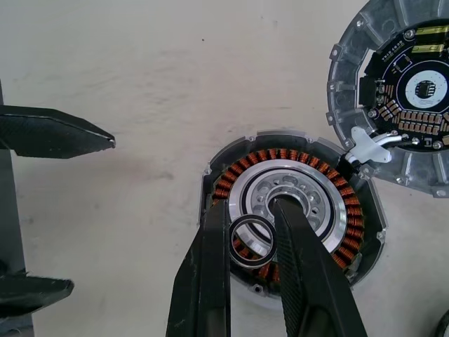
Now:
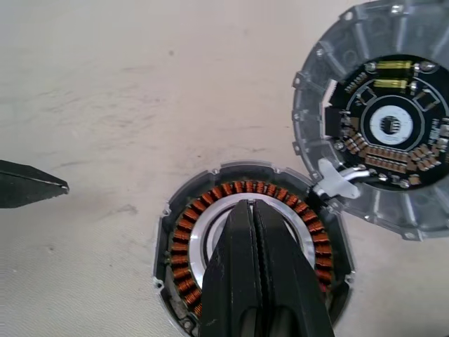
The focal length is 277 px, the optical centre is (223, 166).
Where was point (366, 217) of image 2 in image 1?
[397, 179]
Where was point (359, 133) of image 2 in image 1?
[394, 100]
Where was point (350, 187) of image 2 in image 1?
[382, 152]
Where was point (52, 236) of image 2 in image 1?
[96, 195]
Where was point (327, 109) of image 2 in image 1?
[363, 79]
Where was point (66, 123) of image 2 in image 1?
[107, 98]
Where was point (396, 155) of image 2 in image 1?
[430, 118]
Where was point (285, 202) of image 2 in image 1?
[317, 169]
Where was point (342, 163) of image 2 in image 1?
[375, 130]
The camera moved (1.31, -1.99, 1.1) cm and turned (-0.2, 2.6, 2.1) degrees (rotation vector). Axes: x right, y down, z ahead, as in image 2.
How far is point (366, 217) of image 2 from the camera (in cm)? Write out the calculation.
Same point in image 1: (397, 179)
Lens distortion: small
With the camera's turn undone = (397, 179) rotated by (0.2, -2.6, -2.1) degrees = (380, 172)
Disparity in y = 172 - 217 = -45 px
Pixels from centre = 172 - 166 = 6 px
Depth = (focal length × move down - pixels from centre × move ahead) / disparity = (277 × (-1.99) - 6 × 1.1) / (-45) = (-551.23 - 6.6) / (-45) = -557.83 / (-45) = 12.4 cm
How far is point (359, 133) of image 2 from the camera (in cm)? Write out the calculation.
Same point in image 1: (394, 100)
Lens distortion: small
With the camera's turn undone = (394, 100) rotated by (0.2, -2.6, -2.1) degrees = (375, 95)
Disparity in y = 95 - 133 = -38 px
Pixels from centre = 95 - 166 = -71 px
Depth = (focal length × move down - pixels from centre × move ahead) / disparity = (277 × (-1.99) - (-71) × 1.1) / (-38) = (-551.23 - (-78.1)) / (-38) = -473.13 / (-38) = 12.5 cm
